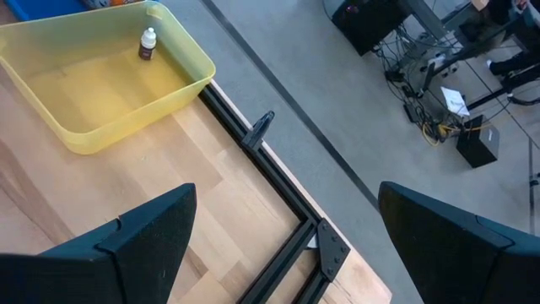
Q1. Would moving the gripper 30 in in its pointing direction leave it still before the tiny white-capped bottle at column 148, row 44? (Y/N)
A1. N

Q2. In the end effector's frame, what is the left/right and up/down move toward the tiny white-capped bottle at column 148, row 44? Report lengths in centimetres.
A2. Left 16.5 cm; up 6.0 cm

